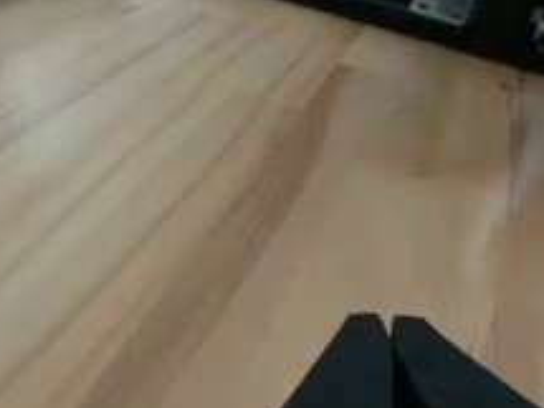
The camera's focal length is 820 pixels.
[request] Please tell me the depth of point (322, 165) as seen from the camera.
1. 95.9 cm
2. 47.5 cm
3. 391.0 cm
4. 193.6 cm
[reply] 2
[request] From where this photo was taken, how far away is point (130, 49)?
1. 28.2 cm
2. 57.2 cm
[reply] 2
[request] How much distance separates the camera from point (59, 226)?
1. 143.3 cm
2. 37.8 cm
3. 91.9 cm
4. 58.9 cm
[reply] 2
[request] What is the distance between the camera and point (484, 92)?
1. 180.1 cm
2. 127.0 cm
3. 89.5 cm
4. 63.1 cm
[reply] 4
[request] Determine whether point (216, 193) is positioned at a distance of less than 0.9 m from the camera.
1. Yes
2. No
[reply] 1
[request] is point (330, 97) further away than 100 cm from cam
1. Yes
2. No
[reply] 2
